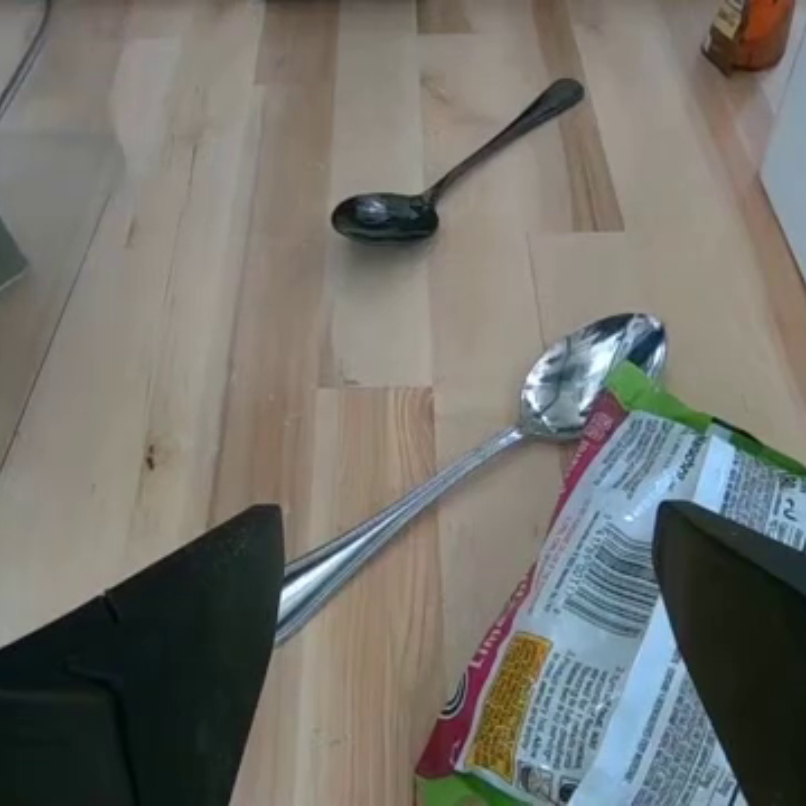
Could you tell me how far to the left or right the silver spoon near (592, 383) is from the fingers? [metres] 0.051 m right
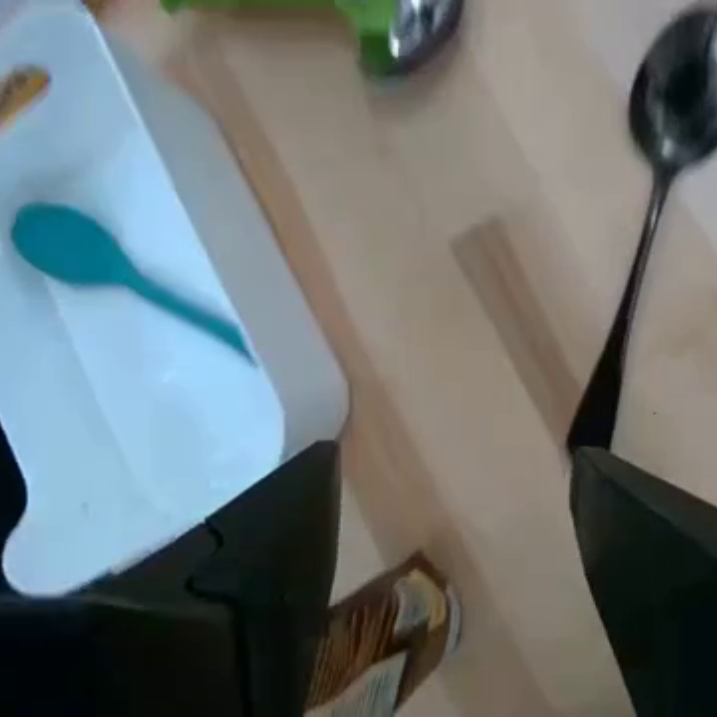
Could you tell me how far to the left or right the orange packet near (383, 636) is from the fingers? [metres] 0.016 m left
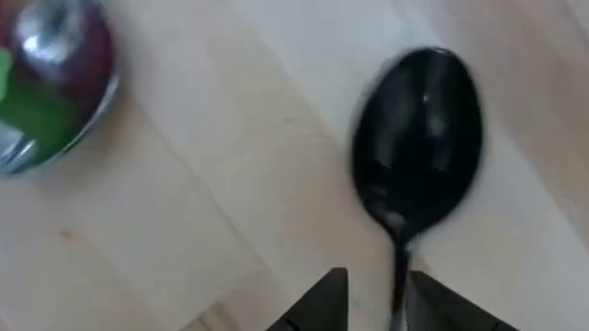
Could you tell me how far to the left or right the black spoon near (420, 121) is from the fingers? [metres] 0.010 m right
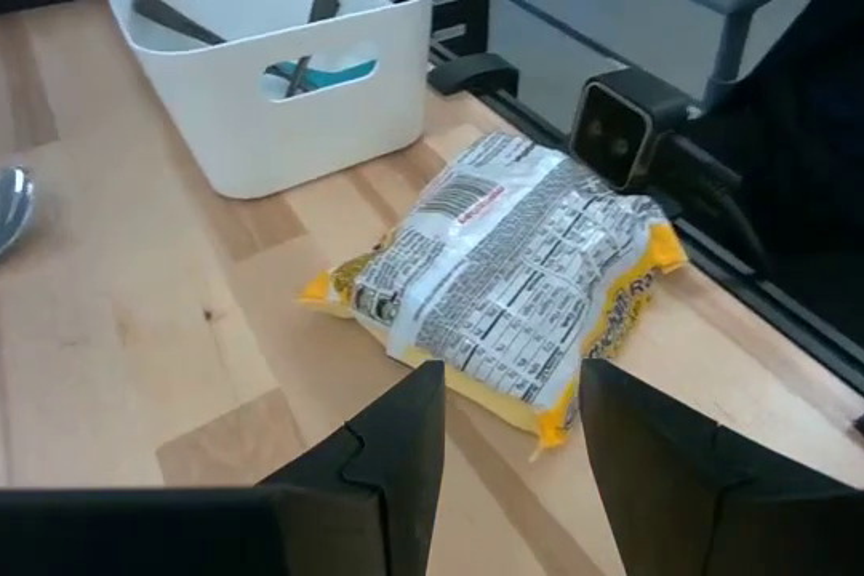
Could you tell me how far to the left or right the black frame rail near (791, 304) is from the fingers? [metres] 0.133 m right
